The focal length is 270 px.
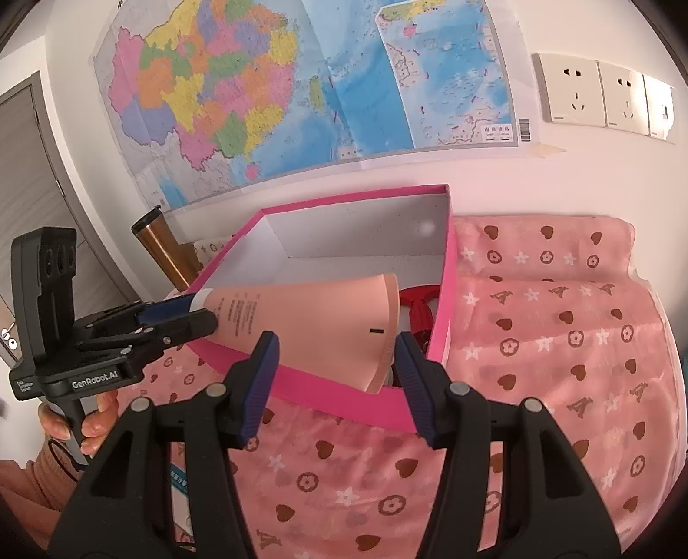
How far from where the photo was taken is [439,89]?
0.23 m

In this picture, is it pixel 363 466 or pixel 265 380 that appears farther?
pixel 363 466

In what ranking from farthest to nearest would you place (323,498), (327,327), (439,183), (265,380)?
(439,183) > (323,498) > (327,327) > (265,380)

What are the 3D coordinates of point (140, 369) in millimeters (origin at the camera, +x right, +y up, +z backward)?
(-110, -51, -108)

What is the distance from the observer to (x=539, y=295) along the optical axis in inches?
9.99

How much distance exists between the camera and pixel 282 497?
0.582 ft

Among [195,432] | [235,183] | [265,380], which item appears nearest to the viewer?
[195,432]

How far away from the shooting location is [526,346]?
21.3 cm

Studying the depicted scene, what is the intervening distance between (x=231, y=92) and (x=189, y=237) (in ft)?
1.47

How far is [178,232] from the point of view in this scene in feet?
2.12

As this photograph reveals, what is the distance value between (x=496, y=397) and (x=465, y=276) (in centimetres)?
16.3

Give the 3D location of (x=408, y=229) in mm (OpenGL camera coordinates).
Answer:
(85, 65, -341)

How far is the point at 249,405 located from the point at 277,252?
393 millimetres

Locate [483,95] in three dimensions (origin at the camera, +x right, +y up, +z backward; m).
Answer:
(0.158, 0.202, -0.214)

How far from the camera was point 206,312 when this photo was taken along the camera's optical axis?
162 millimetres

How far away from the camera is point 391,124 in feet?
0.93

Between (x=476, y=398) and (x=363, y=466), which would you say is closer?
(x=476, y=398)

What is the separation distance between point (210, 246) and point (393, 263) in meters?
0.42

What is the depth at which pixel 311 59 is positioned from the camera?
0.820 feet

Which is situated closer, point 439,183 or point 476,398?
point 476,398

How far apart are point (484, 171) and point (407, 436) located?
0.30 m

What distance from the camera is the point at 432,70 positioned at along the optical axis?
21.7cm

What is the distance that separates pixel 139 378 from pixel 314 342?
101mm
